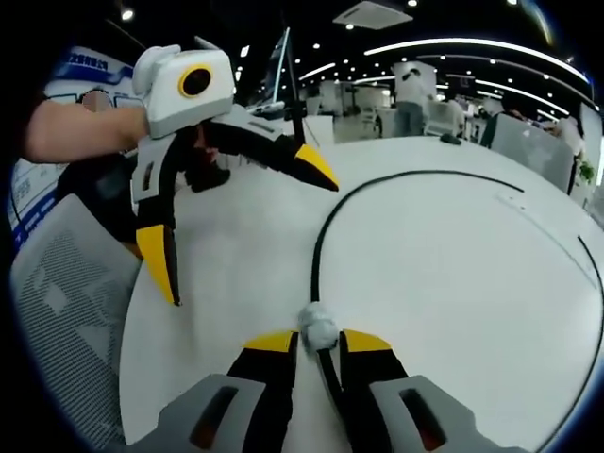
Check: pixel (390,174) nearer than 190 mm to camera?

no

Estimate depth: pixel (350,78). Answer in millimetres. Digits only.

3965

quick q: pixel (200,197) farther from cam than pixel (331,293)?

yes

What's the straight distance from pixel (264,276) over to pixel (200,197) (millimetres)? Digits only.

292

